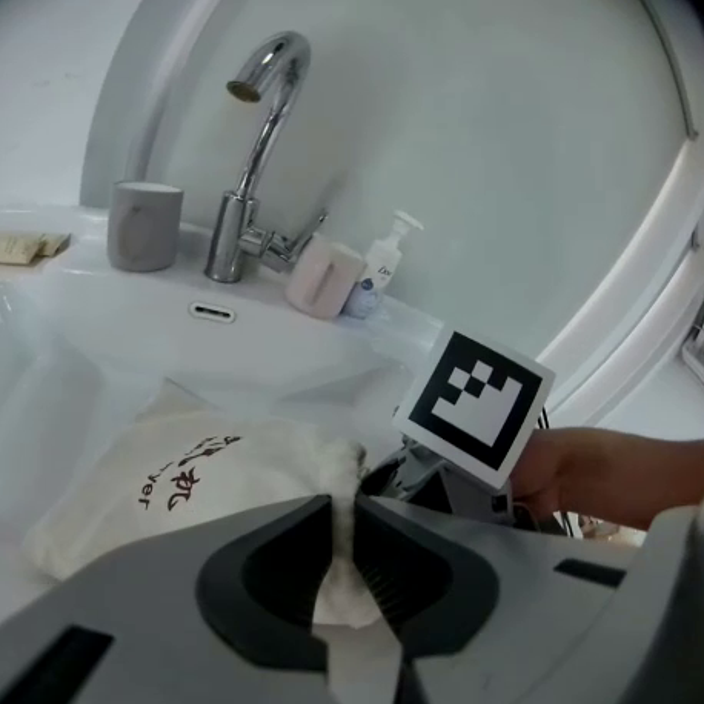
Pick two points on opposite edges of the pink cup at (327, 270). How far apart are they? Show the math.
Real size ≈ 9.7 cm
Edges: (304, 312), (342, 243)
Apparent size = √((342 − 304)² + (312 − 243)²) = 79 px
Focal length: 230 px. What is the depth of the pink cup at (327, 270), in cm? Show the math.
Depth = focal length × real size / apparent size = 230 × 9.7 / 79 = 28.2 cm
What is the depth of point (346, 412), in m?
0.39
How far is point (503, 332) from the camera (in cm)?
76.2
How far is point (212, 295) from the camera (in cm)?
24.5
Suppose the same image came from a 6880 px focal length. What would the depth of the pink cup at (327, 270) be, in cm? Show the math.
Depth = focal length × real size / apparent size = 6880 × 9.7 / 79 = 844.8 cm
